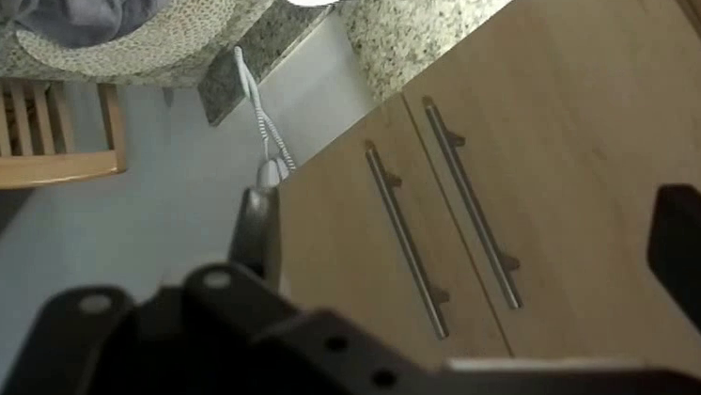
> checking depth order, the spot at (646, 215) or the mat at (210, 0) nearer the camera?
the spot at (646, 215)
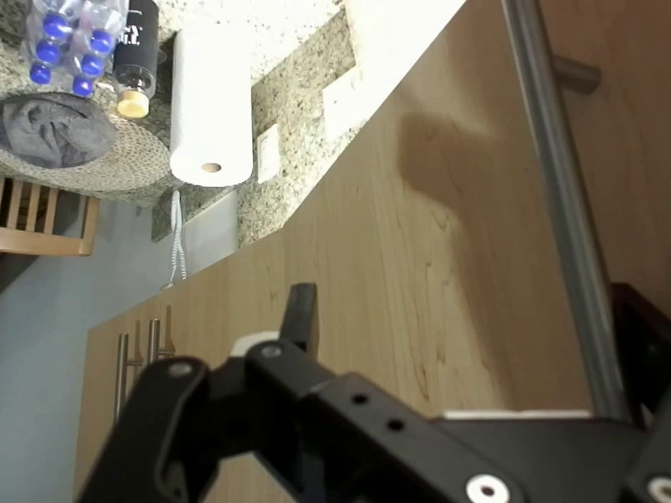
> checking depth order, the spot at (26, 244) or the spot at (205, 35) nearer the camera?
the spot at (205, 35)
